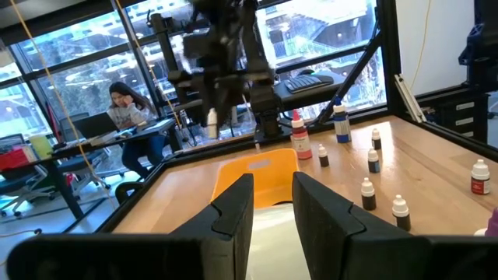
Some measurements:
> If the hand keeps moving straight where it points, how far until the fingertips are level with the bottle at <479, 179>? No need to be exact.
Roughly 24cm
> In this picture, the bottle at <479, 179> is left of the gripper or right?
Right
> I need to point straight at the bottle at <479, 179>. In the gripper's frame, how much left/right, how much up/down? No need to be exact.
33cm to the right / 12cm down
